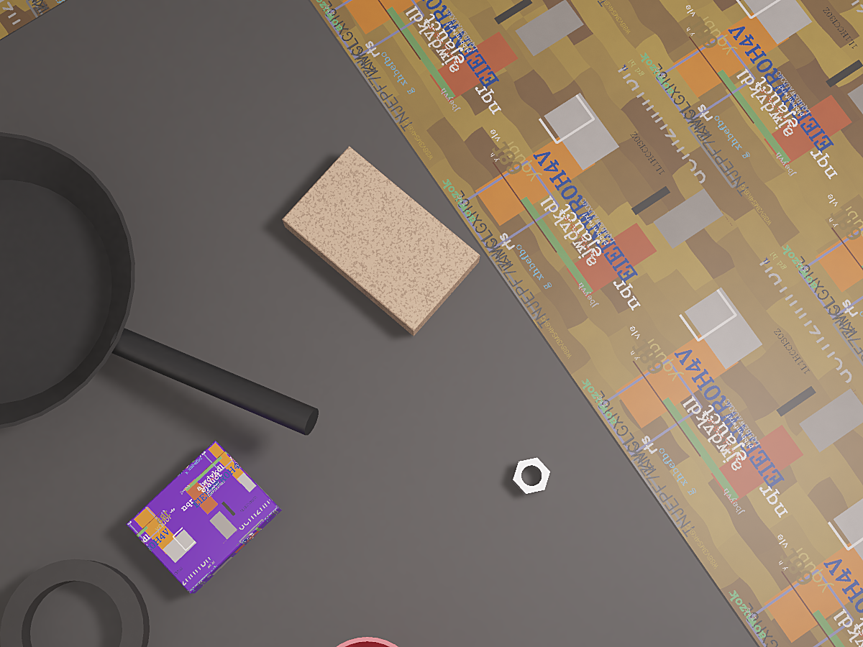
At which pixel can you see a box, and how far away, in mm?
(381, 241), 1104 mm

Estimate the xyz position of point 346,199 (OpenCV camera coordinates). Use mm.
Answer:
(-68, -100, 1111)

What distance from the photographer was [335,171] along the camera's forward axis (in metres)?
1.11

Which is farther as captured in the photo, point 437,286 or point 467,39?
point 467,39

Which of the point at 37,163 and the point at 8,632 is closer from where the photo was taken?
the point at 8,632

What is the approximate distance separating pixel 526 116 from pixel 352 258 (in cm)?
76.8

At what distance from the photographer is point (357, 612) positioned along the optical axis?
107.2 cm

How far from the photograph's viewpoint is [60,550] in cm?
107.9

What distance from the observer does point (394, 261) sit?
1.10m

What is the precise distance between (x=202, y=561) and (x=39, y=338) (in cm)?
22.6

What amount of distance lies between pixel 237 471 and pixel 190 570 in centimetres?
8.3

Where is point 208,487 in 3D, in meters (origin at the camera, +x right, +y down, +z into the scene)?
(-0.172, 0.127, 1.063)

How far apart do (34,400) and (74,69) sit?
283 millimetres

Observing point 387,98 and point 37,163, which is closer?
point 37,163

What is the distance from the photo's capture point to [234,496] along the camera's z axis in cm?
106.2

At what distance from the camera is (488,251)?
1776mm

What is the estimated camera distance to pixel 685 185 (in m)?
1.80

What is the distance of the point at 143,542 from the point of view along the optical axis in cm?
105.5
